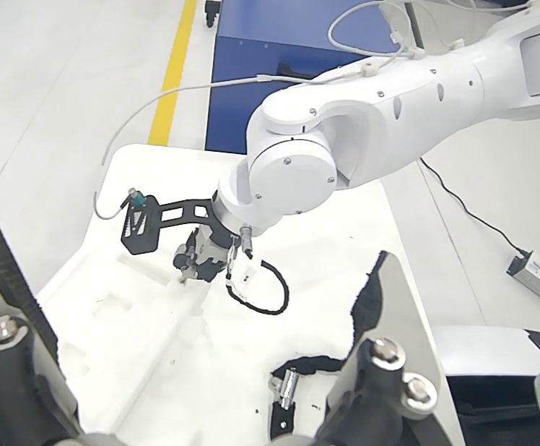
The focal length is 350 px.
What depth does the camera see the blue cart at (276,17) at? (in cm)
about 79.6 centimeters
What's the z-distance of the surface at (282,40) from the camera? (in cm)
about 71.4 centimeters
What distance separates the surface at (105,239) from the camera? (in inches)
about 21.2 inches
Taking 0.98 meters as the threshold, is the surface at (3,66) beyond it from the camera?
yep
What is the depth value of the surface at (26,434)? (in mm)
about 58 millimeters
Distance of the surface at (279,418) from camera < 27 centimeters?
nope
